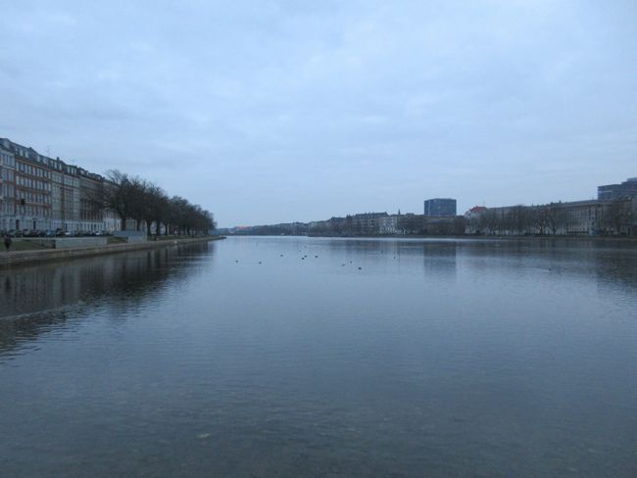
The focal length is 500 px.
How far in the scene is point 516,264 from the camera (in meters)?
43.0

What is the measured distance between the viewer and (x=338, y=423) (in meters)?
8.08

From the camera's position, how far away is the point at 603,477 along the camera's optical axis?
21.2 feet

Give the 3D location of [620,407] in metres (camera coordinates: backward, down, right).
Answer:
(-8.85, 2.99, 5.35)

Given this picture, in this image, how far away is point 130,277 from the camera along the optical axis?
3162 centimetres

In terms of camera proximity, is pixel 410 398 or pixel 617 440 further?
pixel 410 398

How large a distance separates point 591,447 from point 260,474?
4817mm

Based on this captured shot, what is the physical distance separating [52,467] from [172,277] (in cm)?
2630

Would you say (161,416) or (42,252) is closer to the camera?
(161,416)

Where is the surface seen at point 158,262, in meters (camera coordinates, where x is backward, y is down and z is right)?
(-46.25, 2.22, -14.81)

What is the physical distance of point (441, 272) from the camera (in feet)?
116

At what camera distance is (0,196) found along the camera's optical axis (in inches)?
3068

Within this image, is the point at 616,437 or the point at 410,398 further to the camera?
the point at 410,398

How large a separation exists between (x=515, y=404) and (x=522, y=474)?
2.70m

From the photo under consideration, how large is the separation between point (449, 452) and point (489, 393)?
2.90m

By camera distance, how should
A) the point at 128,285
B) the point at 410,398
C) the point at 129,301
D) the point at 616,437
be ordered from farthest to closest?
the point at 128,285 > the point at 129,301 > the point at 410,398 > the point at 616,437

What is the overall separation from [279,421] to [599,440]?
4898 millimetres

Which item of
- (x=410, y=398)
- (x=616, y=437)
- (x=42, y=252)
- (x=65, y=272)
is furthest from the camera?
(x=42, y=252)

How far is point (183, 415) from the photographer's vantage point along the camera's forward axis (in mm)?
8367

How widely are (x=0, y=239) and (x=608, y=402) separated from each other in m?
56.3

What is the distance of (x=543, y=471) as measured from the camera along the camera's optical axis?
6.60m

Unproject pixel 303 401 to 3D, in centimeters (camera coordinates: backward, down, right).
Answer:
(-912, 296, -28)

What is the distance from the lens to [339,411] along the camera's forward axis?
8.59 meters
